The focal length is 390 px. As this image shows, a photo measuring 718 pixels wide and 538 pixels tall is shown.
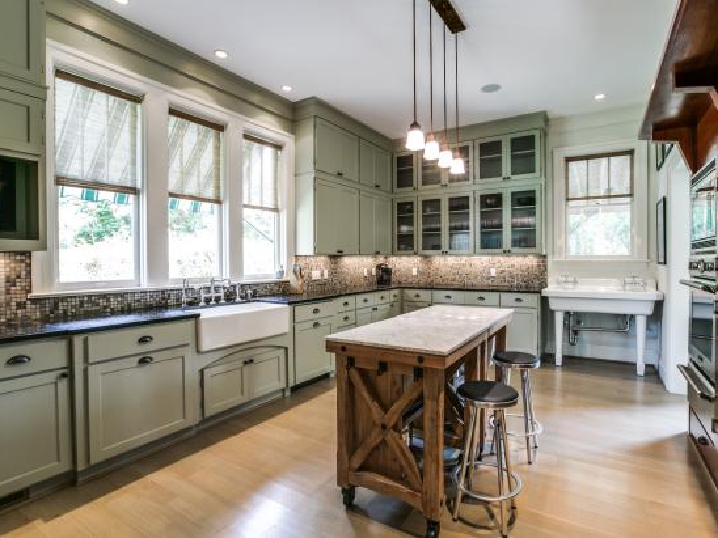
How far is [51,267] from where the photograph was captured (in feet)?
9.02

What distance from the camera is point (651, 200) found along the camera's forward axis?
14.8 feet

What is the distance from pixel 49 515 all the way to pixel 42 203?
174cm

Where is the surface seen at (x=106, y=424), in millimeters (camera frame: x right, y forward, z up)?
(-1554, 2463, -964)

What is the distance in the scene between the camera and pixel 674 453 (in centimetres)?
255

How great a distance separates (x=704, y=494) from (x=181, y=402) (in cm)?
335

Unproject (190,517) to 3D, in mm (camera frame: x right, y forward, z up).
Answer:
(-872, 2052, -1296)

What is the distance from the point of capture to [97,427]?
242cm

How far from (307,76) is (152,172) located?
1736 millimetres

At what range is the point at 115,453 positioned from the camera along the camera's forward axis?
8.22ft

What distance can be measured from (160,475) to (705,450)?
3.35m

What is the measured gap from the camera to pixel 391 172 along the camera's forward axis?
19.8 ft

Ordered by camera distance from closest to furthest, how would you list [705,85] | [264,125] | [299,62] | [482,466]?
[705,85] < [482,466] < [299,62] < [264,125]

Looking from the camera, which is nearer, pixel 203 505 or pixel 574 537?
pixel 574 537

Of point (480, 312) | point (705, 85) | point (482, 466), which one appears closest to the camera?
point (705, 85)

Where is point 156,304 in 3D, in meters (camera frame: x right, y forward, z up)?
(-1.69, 3.32, -0.30)

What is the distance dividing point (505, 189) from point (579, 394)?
2.73 meters

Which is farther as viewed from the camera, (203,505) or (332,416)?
(332,416)

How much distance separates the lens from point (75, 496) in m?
2.26

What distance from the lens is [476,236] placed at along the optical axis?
536 centimetres

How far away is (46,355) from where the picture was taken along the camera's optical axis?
2.22 metres

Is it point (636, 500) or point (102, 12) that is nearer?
point (636, 500)

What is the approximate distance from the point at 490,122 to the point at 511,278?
2.17 meters
